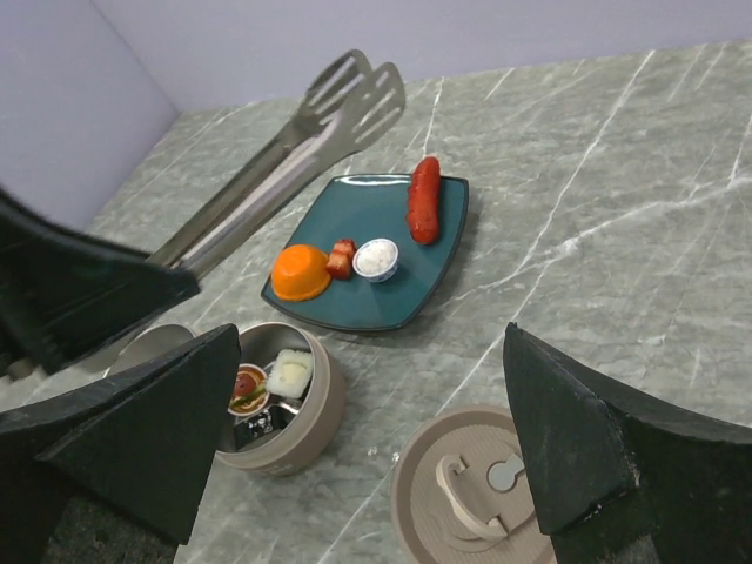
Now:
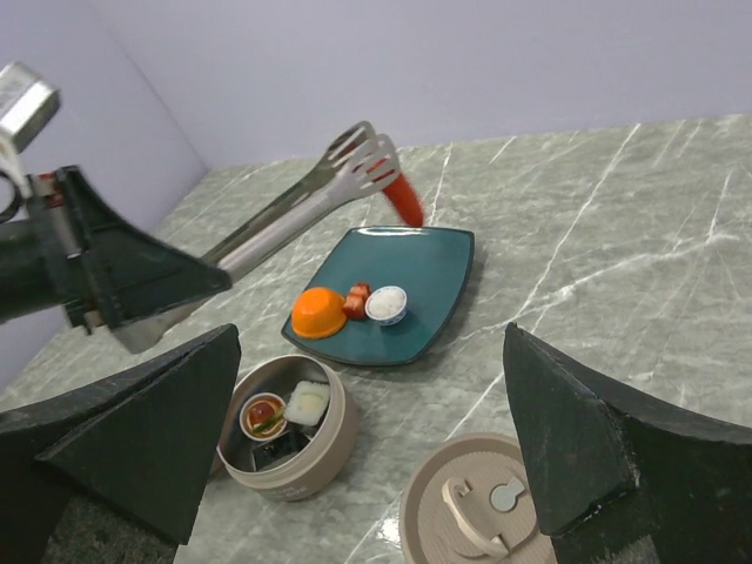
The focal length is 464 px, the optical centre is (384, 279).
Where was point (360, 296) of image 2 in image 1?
[344, 254]
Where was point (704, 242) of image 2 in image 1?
[725, 187]
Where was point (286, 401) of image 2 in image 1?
[267, 372]
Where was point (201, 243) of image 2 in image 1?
[174, 196]
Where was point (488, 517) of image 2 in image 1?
[485, 497]
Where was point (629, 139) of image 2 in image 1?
[641, 68]
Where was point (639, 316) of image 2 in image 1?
[651, 272]
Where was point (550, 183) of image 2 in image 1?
[553, 122]
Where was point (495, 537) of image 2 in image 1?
[492, 519]
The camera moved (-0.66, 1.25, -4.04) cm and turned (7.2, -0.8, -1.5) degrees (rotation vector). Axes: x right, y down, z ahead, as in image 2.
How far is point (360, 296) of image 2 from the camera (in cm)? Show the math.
In image 1: (344, 254)
Lens distortion: small
Corrected for the turn = (344, 254) rotated by (-7.2, 0.8, 1.5) degrees = (350, 311)
Shift in y = 311 - 296 = 15 px
Pixels from centre = 311 - 279 = 32 px
Depth = (focal length * move down - pixels from centre * move ahead) / shift = (464 * 1.25 - 32 * (-4.04)) / 15 = (580 - (-129.28)) / 15 = 709.28 / 15 = 47.3 cm
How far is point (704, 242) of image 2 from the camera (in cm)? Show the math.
In image 1: (725, 187)
Lens distortion: small
Corrected for the turn = (725, 187) rotated by (-7.2, 0.8, 1.5) degrees = (731, 255)
Shift in x = 731 - 704 = 27 px
Pixels from centre = 731 - 384 = 347 px
Depth = (focal length * move right - pixels from centre * move ahead) / shift = (464 * (-0.66) - 347 * (-4.04)) / 27 = (-306.24 - (-1401.88)) / 27 = 1095.64 / 27 = 40.6 cm
